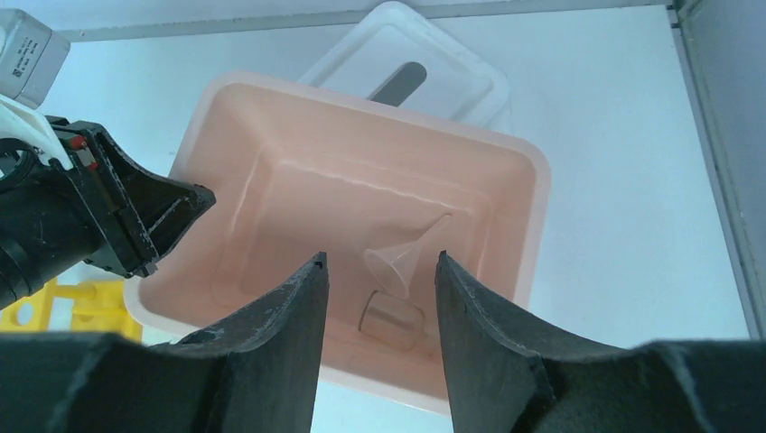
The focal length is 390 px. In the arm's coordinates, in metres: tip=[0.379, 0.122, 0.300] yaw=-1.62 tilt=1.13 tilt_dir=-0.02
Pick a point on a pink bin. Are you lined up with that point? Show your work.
Pink bin: pixel (339, 171)
Where the gripper would land if lowered straight down: (396, 292)
Offset right in the image ≈ -0.065 m
Offset up in the image ≈ 0.135 m
Image right, in the arm's axes = (cos(yaw), sin(yaw)) = (cos(-1.62), sin(-1.62)) = (-0.049, -0.999)
Image up, in the arm's axes = (-sin(yaw), cos(yaw)) = (0.999, -0.049)
Move = offset right × image right + offset up × image up = -0.065 × (-0.049, -0.999) + 0.135 × (0.999, -0.049) = (0.138, 0.058) m
New position = tip + move = (0.379, 0.122) + (0.138, 0.058) = (0.517, 0.180) m
Length of the move = √(0.138² + 0.058²) = 0.150 m
Lined up (within 0.02 m)? 0.150 ≥ 0.02, so no
